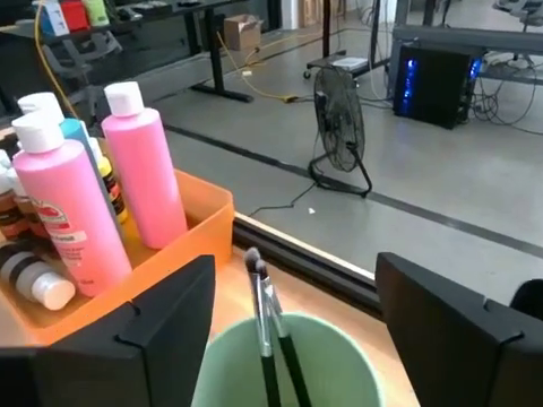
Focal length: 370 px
Query: What's the depth to the pale green cup at pixel [283, 362]?
(A) 0.3 feet
(B) 0.6 feet
Result: (B) 0.6 feet
Query: Of the two, the point at [533, 128] and the pink bottles at pixel [145, 170], which one is farther back?
(A) the point at [533, 128]
(B) the pink bottles at pixel [145, 170]
Result: (A) the point at [533, 128]
Query: Distance of the point at [266, 114] from the lens?
(A) 4.6 feet
(B) 9.4 feet
(C) 2.2 feet
(D) 19.4 feet
Result: (B) 9.4 feet
Query: I want to know how far the point at [257, 50] is from the camera.
(A) 23.0 feet
(B) 14.4 feet
(C) 9.0 feet
(D) 5.7 feet
Result: (B) 14.4 feet
Query: So how far is the pink bottles at pixel [145, 170] from the pale green cup at pixel [283, 362]?
(A) 0.3 feet
(B) 3.3 feet
(C) 0.7 feet
(D) 1.5 feet
Result: (C) 0.7 feet
Query: Is the point at [428, 43] in excess of 20 feet from the lens?
(A) No
(B) Yes
Result: (A) No
